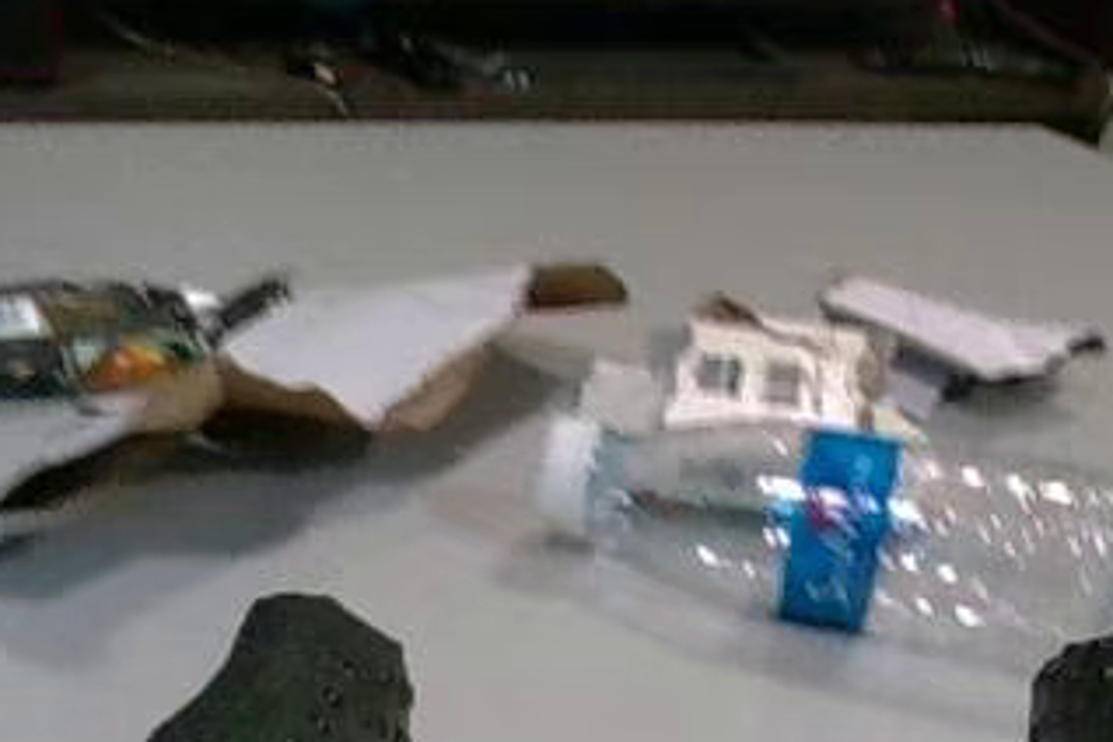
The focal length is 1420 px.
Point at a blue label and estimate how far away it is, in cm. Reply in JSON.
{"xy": [852, 516], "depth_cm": 34.1}
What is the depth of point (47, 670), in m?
0.316
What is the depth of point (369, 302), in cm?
45.2
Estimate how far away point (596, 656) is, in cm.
34.2
